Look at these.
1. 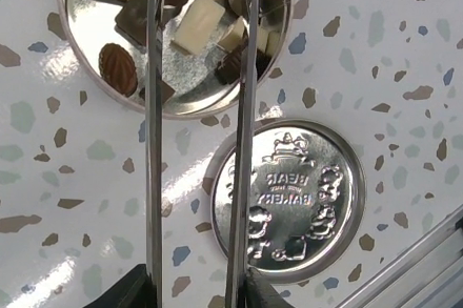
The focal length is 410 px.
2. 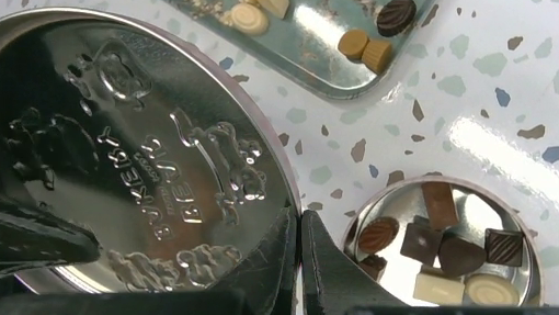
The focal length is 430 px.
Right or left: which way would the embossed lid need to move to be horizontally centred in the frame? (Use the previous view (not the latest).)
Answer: left
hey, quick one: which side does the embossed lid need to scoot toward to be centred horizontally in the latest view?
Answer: right
